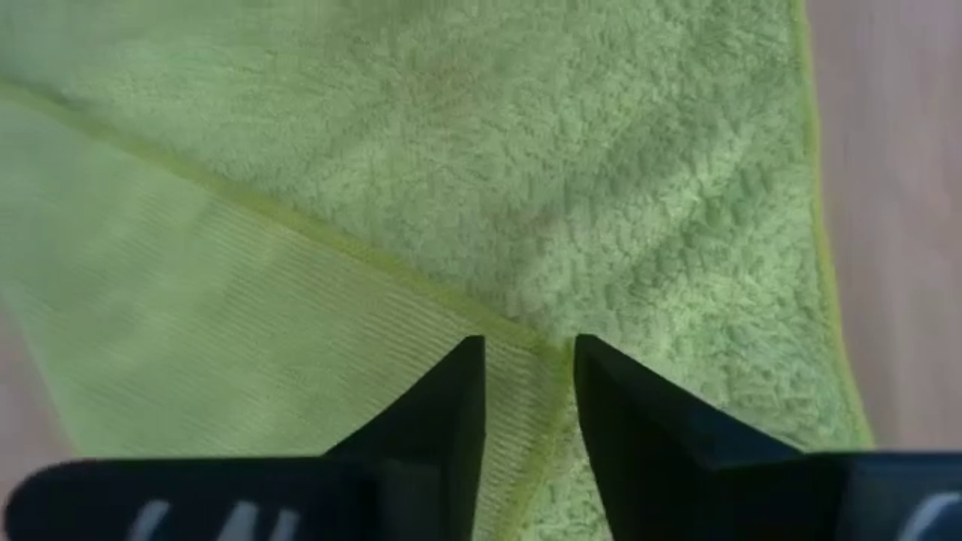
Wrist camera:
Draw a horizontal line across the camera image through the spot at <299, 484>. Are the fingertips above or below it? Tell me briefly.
In the camera image, the fingertips are above the spot at <299, 484>.

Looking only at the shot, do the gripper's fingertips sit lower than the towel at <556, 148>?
Yes.

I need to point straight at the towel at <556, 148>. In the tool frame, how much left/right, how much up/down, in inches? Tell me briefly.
Move the gripper 0.3 inches right and 1.6 inches up.

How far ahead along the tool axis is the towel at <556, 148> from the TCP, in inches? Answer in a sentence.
The axial distance from the jaws to the towel at <556, 148> is 1.7 inches.

